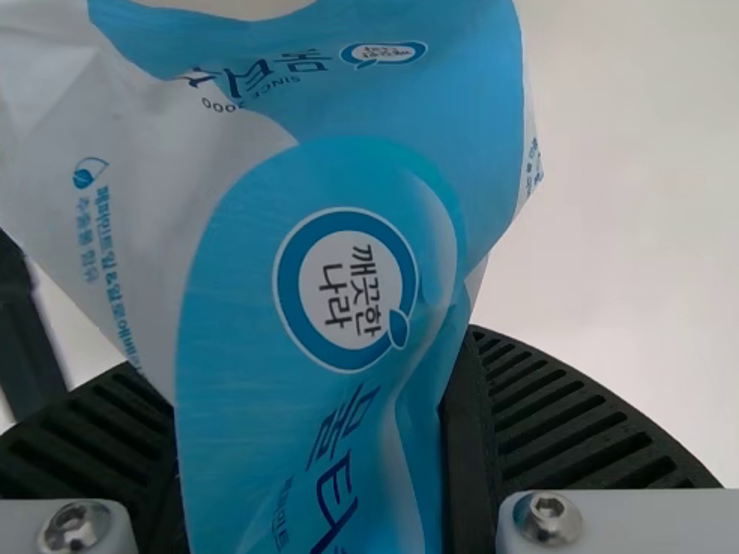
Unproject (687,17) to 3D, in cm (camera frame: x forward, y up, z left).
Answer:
(17.1, 7.6, -9.3)

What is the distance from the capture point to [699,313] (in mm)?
189

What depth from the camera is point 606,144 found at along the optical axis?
0.175m

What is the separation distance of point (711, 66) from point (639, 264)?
62 millimetres

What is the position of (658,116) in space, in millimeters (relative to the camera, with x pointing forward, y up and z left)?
(175, 48, -87)

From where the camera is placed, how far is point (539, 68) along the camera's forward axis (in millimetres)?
168

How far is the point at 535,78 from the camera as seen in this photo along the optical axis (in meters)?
0.169

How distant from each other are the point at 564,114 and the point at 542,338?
6.7 cm

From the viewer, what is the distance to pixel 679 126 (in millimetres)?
177

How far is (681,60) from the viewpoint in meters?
0.173

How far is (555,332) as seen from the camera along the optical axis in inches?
7.21

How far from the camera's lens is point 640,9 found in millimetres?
169

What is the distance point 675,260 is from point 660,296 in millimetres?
12

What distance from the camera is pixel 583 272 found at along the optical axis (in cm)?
18.1

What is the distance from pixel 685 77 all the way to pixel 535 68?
1.87 inches

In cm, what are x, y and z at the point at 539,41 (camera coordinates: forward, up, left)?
(16.7, 6.6, -4.8)

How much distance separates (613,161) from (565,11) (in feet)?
0.148

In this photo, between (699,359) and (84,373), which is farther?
(699,359)

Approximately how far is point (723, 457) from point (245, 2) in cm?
21.1
